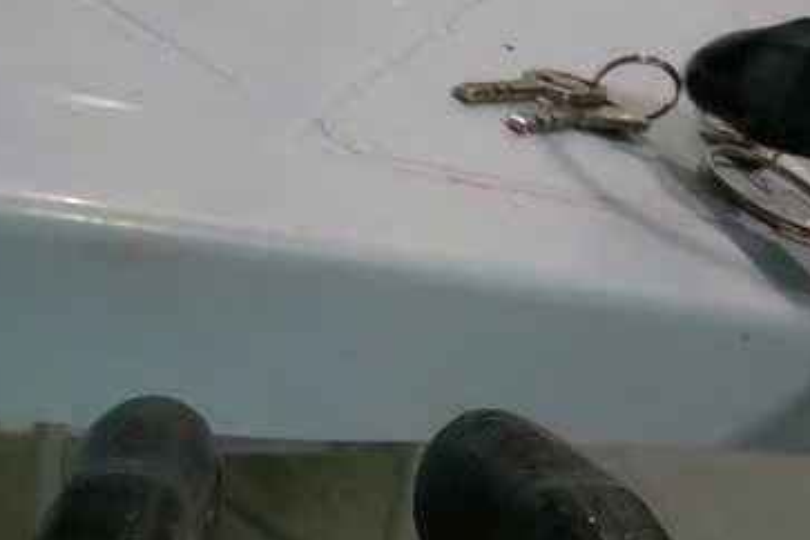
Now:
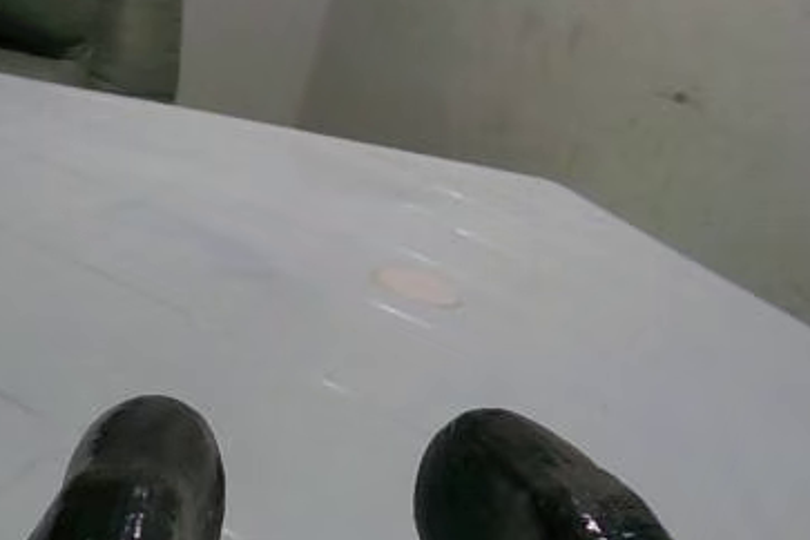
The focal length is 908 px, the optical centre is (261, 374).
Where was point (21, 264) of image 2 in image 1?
out of view
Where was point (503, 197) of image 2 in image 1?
out of view
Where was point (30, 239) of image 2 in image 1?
out of view
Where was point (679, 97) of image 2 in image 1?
out of view
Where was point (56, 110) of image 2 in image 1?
out of view
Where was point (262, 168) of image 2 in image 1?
out of view
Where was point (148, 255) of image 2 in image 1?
out of view
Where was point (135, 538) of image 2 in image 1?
on the gripper
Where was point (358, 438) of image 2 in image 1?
out of view
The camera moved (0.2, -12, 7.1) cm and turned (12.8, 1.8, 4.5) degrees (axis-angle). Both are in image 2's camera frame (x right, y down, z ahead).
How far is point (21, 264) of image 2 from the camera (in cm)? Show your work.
Same point in image 1: out of view, so can't triangulate
Estimated depth ≈ 39.1 cm
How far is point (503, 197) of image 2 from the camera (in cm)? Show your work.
Same point in image 1: out of view, so can't triangulate
Estimated depth ≈ 80.7 cm
